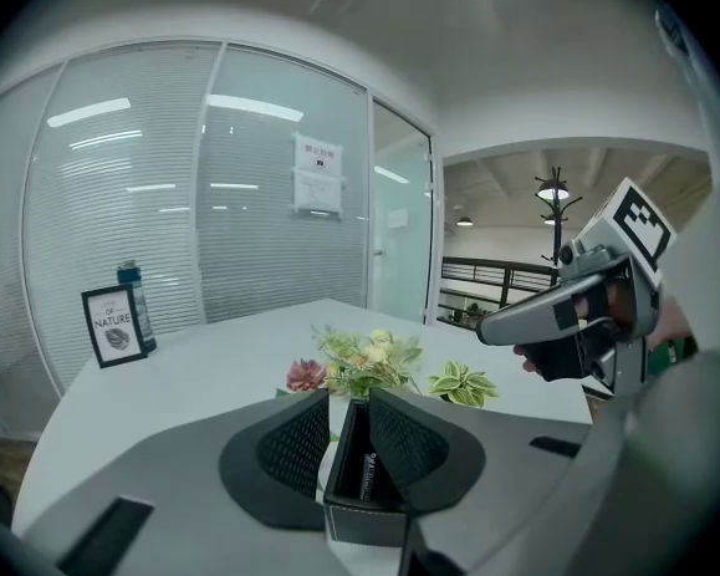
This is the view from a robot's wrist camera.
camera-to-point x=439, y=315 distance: 92.9 in
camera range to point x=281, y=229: 38.1 in
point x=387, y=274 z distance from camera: 72.6 in
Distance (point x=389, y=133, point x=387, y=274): 53.2 in
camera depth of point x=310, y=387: 9.6 in
